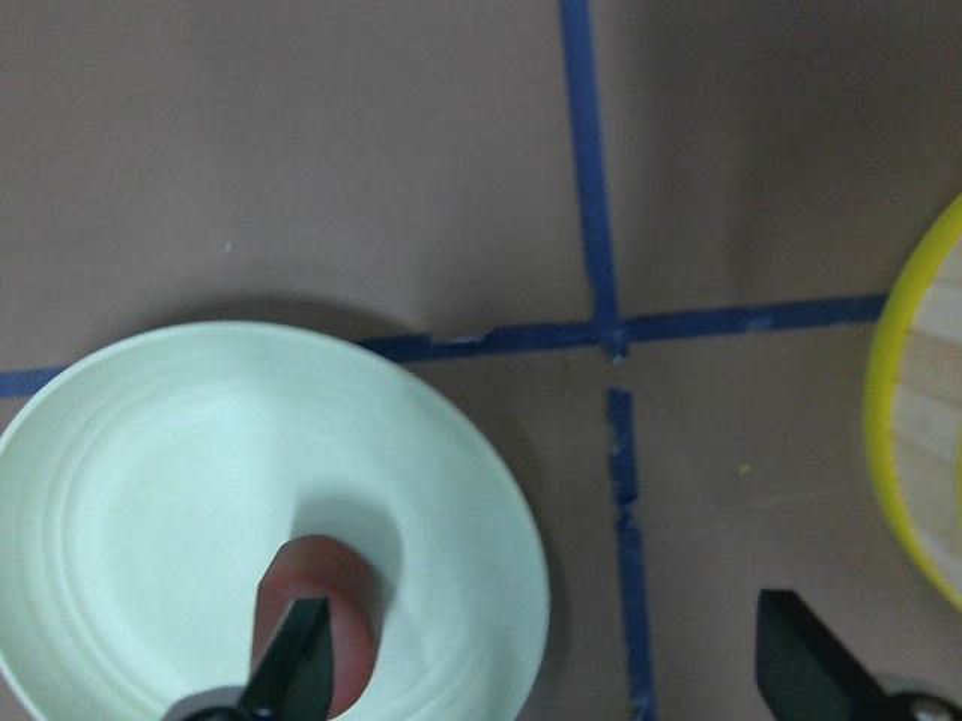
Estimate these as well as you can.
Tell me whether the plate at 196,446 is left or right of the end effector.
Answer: Left
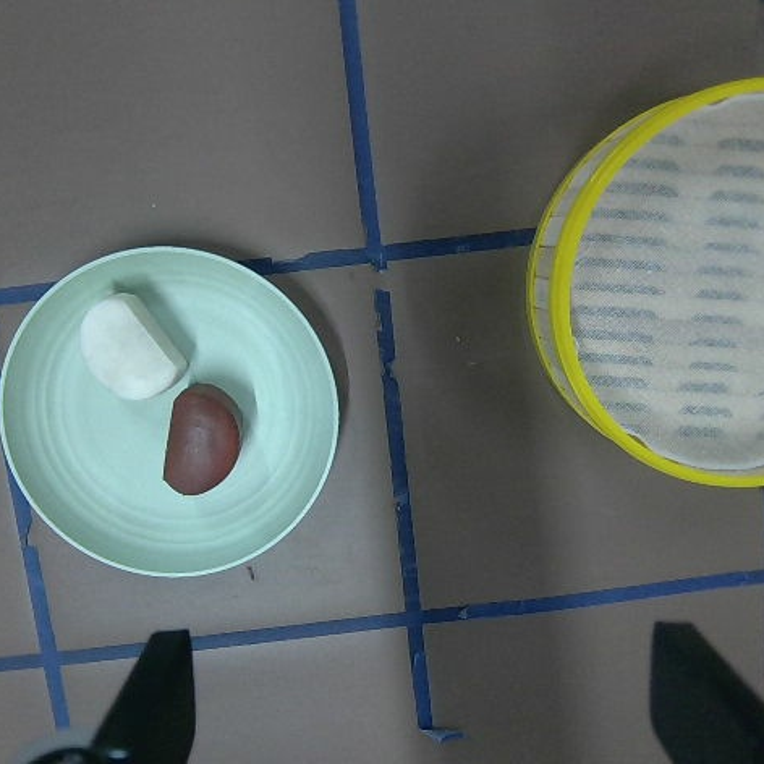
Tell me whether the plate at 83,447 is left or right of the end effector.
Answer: Left
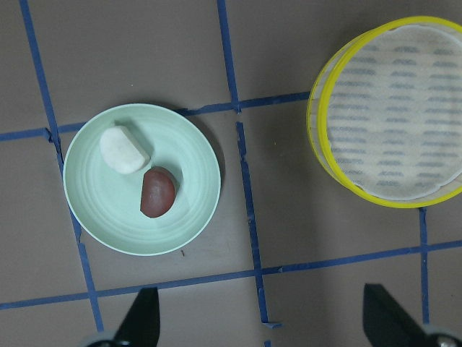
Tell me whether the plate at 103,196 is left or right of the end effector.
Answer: Left
